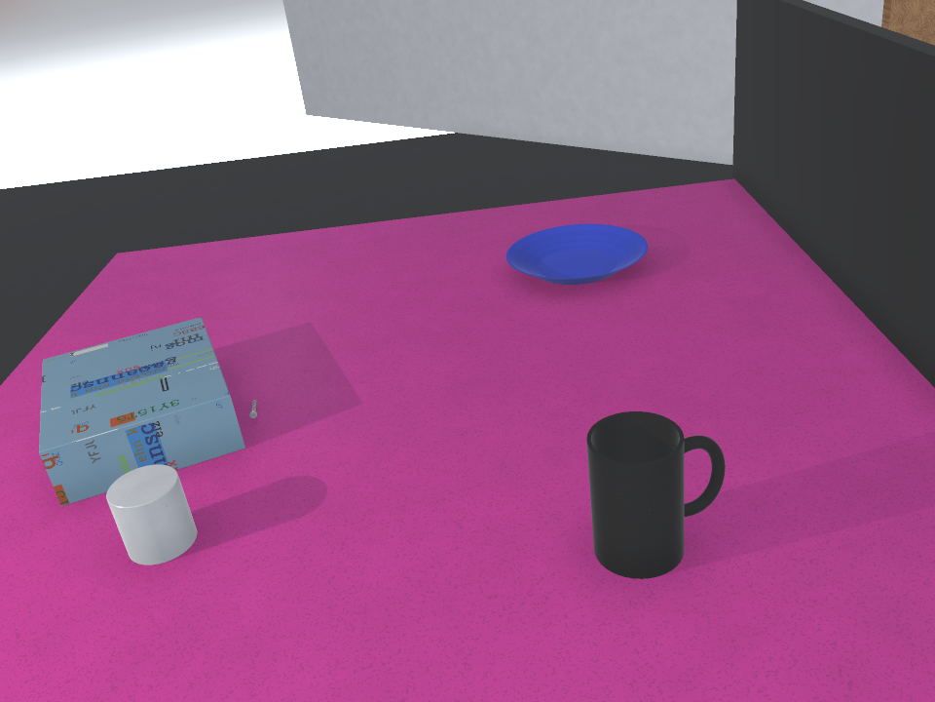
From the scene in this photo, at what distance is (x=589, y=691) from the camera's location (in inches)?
22.08

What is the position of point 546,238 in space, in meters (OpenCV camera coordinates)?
(0.109, -0.154, 1.205)

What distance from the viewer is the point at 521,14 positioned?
455.8 centimetres

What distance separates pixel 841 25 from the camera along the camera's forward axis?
922 millimetres

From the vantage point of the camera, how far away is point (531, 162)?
14.870 feet

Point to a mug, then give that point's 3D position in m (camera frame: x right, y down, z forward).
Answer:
(644, 491), at (0.122, 0.097, 0.605)

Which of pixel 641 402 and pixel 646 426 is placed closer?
pixel 646 426

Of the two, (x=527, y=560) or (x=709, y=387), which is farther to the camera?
(x=709, y=387)

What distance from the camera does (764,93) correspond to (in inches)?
46.96

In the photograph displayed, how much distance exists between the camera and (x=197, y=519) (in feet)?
2.525

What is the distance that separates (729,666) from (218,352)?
0.706 m

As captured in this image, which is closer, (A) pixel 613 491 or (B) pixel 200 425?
(A) pixel 613 491

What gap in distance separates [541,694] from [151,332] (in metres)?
0.623

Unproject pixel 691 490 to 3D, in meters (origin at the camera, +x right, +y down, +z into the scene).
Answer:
(0.185, 0.115, 0.723)

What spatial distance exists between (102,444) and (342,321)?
360 mm

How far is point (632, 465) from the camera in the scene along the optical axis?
59.6 centimetres

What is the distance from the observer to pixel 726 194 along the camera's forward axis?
4.333 feet

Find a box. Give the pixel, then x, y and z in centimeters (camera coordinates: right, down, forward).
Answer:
(133, 409), at (-31.5, 5.5, 83.0)

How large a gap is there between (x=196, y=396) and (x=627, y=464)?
0.440 meters
